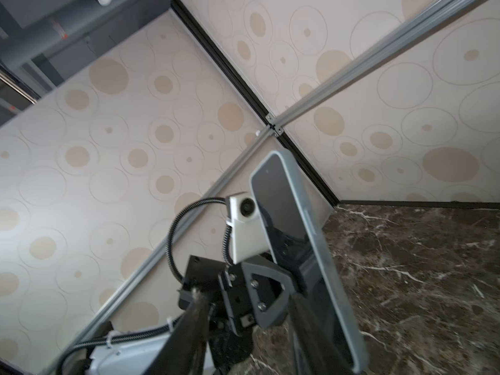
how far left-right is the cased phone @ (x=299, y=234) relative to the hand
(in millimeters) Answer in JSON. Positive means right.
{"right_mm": 38}
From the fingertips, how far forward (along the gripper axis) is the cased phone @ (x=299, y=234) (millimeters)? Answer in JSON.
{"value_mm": 62}
